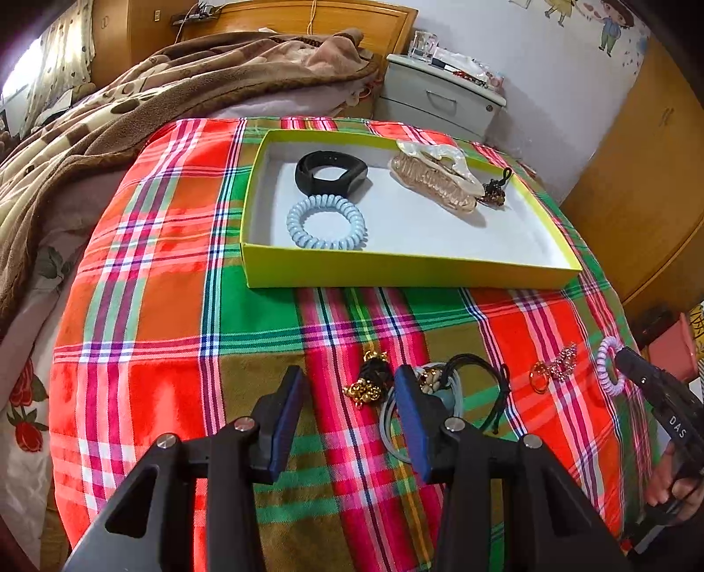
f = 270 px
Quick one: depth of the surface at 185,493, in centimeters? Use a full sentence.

Looking through the camera, the surface at 185,493 is about 5.3 cm away.

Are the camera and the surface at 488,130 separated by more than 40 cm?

yes

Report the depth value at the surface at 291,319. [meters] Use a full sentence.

From where the picture was taken, the surface at 291,319 is about 0.141 m away.

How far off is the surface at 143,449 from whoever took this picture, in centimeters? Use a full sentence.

The camera is separated from the surface at 143,449 by 8.7 cm.

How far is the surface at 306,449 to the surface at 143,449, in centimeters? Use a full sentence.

In the real scene, the surface at 306,449 and the surface at 143,449 are separated by 8.2 cm, point to point.

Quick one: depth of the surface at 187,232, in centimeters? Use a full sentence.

The distance between the lens and the surface at 187,232 is 16.0 cm.

